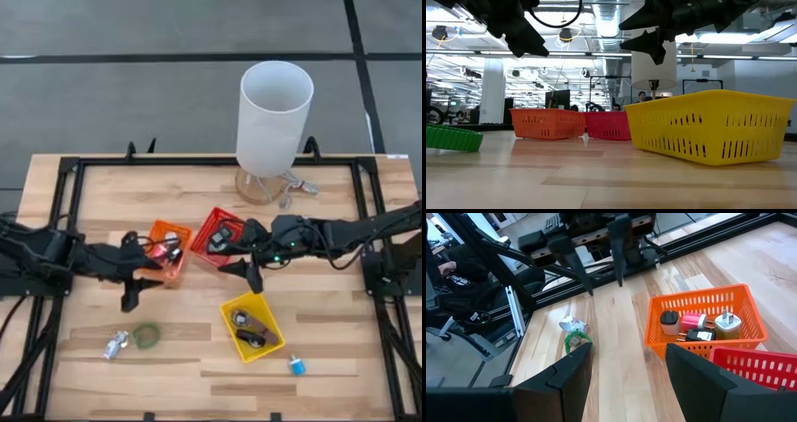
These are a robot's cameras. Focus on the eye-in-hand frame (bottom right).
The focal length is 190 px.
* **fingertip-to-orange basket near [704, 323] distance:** 24 cm.
